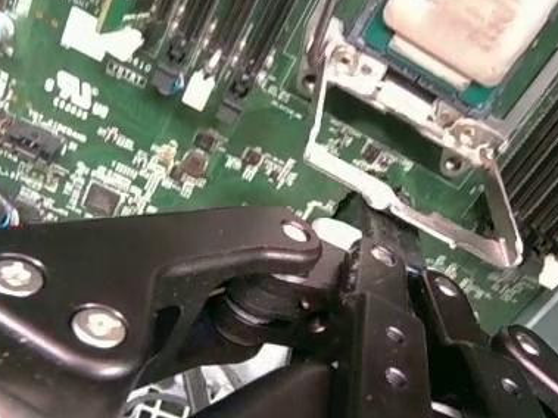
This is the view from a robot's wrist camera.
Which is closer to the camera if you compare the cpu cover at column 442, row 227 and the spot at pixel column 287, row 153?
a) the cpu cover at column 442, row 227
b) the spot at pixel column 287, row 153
a)

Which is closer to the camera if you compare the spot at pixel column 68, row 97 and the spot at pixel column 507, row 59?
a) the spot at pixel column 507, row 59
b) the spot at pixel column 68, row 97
a)

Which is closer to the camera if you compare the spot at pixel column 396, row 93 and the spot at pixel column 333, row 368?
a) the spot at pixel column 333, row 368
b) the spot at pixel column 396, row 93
a)

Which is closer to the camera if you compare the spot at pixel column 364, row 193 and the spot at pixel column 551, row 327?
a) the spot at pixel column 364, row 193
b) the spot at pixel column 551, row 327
a)

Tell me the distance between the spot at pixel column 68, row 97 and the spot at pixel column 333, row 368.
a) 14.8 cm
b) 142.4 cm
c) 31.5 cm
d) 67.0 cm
a)

